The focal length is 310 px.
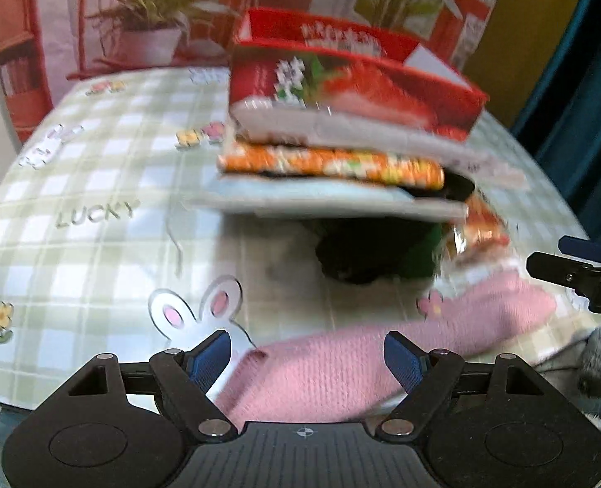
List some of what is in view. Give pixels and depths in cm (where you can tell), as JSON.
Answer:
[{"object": "pink knitted cloth", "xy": [332, 369]}, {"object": "red strawberry-print box", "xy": [344, 85], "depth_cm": 29.1}, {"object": "checked tablecloth", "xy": [82, 214], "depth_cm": 24.4}]

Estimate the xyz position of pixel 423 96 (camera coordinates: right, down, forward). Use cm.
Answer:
(13.7, -16.8, 30.4)

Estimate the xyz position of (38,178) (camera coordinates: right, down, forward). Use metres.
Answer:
(-0.304, -0.083, 0.263)

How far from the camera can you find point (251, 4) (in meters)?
0.472

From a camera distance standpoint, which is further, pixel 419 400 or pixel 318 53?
pixel 318 53

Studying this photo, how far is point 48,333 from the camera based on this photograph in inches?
6.98

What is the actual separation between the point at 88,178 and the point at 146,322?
0.183 meters

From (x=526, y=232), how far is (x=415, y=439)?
1.375 feet

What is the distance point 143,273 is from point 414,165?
0.799 ft

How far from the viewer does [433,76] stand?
0.285m

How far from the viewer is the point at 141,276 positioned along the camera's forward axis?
0.223 metres

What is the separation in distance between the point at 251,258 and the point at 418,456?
21.6 centimetres

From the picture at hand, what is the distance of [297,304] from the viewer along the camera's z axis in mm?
237

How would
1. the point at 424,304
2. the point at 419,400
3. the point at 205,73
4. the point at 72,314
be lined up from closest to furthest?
the point at 419,400 → the point at 72,314 → the point at 424,304 → the point at 205,73

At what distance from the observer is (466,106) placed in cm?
31.0

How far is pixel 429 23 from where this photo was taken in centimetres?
52.4

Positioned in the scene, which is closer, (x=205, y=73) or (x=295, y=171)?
(x=295, y=171)

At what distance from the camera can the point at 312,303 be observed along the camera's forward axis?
24.0 cm
